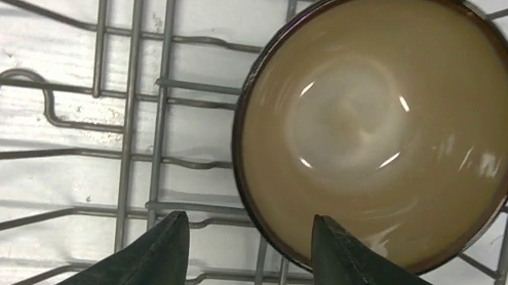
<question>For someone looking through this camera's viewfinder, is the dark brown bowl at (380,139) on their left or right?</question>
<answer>right</answer>
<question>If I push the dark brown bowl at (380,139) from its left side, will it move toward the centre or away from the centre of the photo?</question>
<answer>away from the centre</answer>
